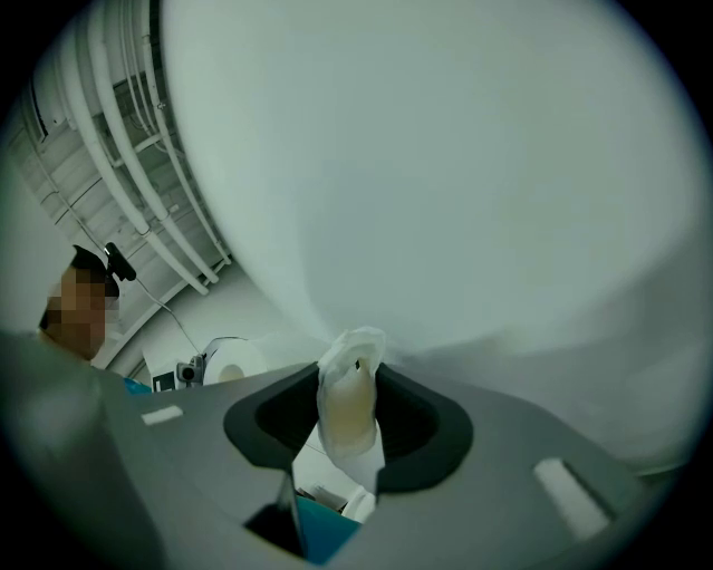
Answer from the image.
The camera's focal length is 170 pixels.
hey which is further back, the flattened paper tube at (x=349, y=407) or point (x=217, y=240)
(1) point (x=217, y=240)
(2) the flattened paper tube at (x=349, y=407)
(1)
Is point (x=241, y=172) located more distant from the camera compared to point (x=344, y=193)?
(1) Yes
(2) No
(1)
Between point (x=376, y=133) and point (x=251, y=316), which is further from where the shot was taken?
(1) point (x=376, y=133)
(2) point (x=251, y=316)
(2)
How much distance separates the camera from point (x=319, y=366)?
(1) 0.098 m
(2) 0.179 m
(1)
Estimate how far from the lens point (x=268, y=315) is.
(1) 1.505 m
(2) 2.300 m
(1)
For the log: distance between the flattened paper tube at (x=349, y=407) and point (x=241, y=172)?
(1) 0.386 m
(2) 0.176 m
(1)
